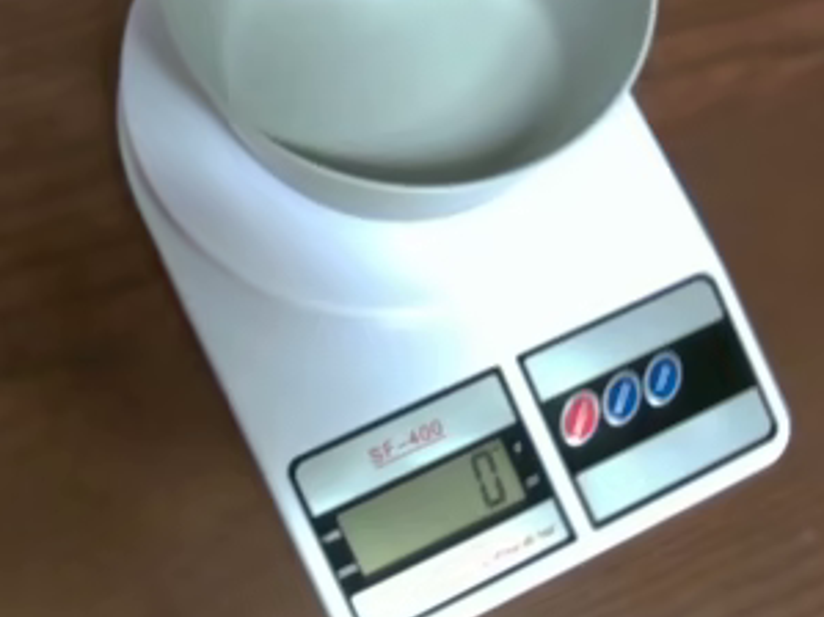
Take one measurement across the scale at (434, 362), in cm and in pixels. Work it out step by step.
Physical size ≈ 15.0 cm
Opposite edges: (206, 350), (654, 142)
Size in the image = √((654 - 206)² + (350 - 142)²) = 494 px
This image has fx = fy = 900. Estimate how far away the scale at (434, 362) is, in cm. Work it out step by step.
Distance from the camera = focal length × physical size / size in the image = 900 × 15.0 / 494 = 27.3 cm
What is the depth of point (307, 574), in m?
0.263
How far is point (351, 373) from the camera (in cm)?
25.1
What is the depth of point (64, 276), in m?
0.270
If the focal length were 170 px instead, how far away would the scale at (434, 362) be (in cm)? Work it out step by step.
Distance from the camera = focal length × physical size / size in the image = 170 × 15.0 / 494 = 5.2 cm
